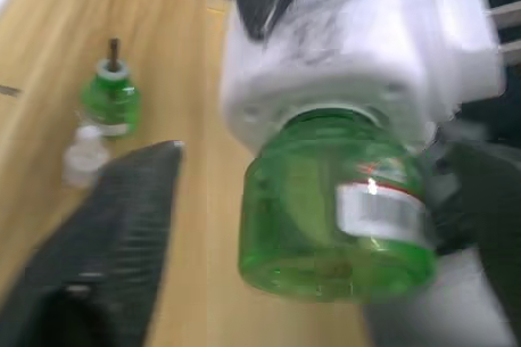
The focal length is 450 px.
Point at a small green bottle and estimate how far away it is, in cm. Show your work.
Position in the image: (112, 98)
Edges: (82, 101), (131, 82)
Apparent span = sqrt((131 - 82)^2 + (101 - 82)^2) = 53 px
Physical span ≈ 3.6 cm
Distance from the camera = focal length * physical span / apparent span = 450 * 3.6 / 53 = 30.6 cm
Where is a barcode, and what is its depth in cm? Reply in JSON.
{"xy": [379, 212], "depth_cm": 8.5}
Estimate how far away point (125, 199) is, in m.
0.069
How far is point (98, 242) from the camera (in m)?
0.061
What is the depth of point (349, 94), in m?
0.099
